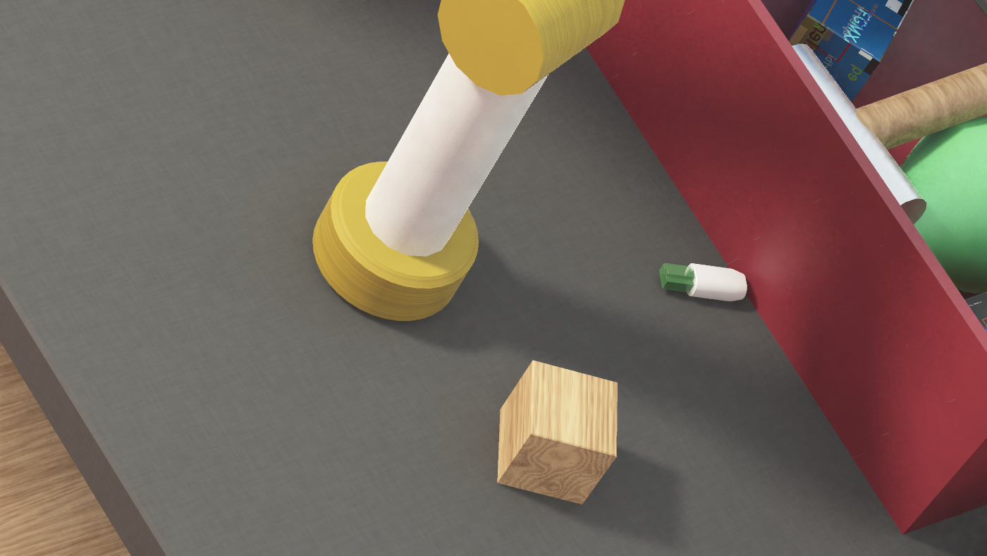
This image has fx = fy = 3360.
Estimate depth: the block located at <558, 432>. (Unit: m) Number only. 1.55
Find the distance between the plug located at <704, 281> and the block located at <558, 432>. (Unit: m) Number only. 0.17
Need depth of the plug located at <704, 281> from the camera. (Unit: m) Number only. 1.68
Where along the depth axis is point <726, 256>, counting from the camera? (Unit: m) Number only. 1.71
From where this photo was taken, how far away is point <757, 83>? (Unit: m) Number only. 1.66
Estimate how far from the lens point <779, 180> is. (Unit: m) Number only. 1.66
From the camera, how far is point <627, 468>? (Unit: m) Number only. 1.61
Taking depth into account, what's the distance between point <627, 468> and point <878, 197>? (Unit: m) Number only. 0.18
